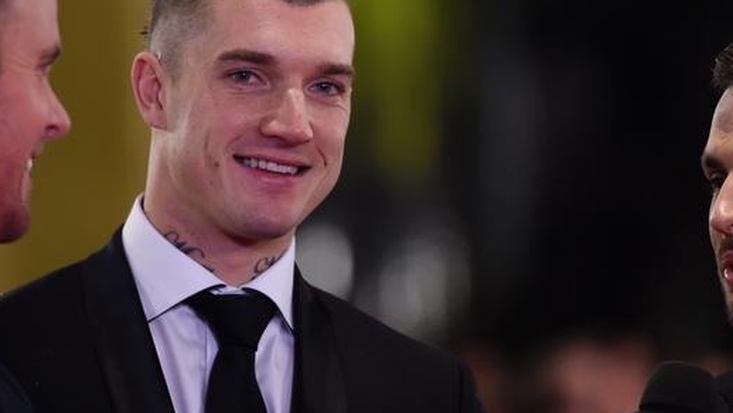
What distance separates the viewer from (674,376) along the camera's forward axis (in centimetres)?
513

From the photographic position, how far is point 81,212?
834 centimetres

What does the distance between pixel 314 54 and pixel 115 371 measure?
0.64 metres

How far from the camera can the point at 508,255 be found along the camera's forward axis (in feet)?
43.2

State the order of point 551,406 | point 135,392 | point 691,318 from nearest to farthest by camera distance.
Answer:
1. point 135,392
2. point 551,406
3. point 691,318

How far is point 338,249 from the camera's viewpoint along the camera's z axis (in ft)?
42.2

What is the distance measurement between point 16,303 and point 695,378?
1072 millimetres

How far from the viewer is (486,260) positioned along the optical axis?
517 inches

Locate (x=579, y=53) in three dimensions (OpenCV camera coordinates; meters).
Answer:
(0.87, -0.63, 13.38)

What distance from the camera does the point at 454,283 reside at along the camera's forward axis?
1289cm

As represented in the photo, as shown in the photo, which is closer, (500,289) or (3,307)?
(3,307)

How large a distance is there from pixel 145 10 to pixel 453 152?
495 centimetres

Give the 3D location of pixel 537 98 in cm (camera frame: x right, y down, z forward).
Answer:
(71, -45, 1349)

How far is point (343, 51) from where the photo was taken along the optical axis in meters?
5.28

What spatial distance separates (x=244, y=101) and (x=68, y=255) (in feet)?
10.7

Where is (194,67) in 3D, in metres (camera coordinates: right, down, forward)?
(-0.28, -0.22, 5.24)

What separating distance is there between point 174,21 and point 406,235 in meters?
7.50

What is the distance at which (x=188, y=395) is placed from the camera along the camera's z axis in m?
4.97

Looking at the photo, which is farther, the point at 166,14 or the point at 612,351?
the point at 612,351

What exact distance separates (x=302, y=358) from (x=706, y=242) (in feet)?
25.7

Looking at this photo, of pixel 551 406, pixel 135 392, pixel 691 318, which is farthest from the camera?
pixel 691 318

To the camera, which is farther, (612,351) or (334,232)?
(334,232)

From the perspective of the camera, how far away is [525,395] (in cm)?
1022
